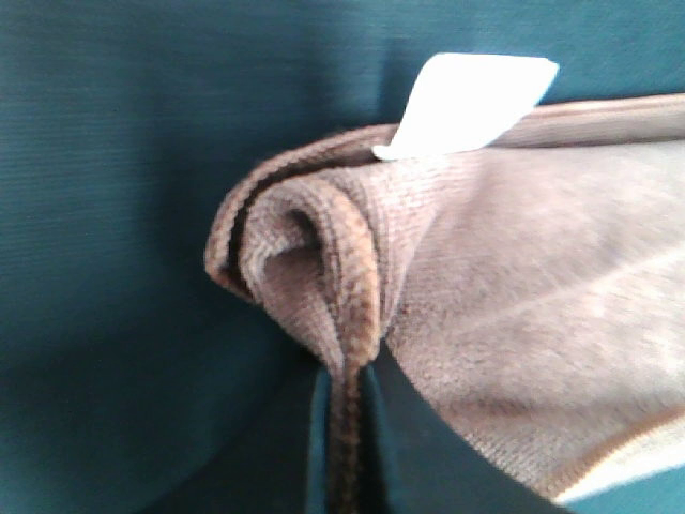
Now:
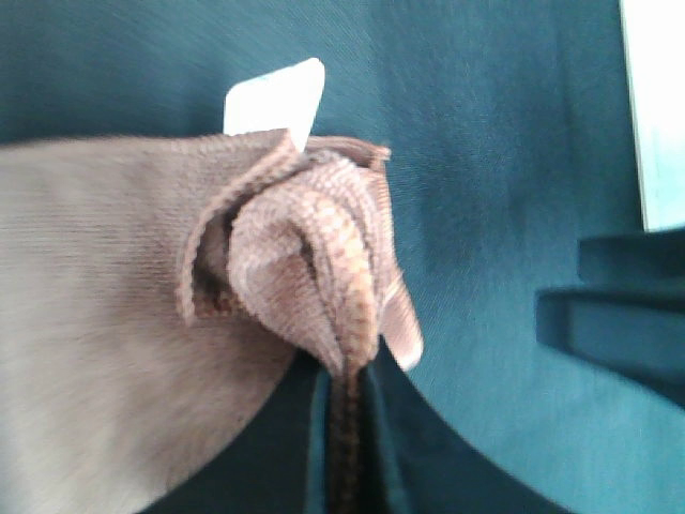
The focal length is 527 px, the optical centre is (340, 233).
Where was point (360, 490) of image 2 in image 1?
on the gripper
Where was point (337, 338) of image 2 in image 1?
moved
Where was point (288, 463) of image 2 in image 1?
on the gripper
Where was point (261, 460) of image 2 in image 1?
on the gripper
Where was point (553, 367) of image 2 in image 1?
out of view
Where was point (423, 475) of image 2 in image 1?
on the gripper
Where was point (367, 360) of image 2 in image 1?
on the gripper
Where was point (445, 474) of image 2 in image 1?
on the gripper
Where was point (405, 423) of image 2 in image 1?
on the gripper
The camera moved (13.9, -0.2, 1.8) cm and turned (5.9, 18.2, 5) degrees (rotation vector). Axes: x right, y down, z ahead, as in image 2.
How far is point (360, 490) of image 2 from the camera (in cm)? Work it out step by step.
Match in image 1: it moves with the camera, so can't triangulate
Depth by eye ≈ 10.0 cm
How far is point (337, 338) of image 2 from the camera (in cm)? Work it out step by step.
Match in image 1: it moved, so can't triangulate
Depth by eye ≈ 10.4 cm
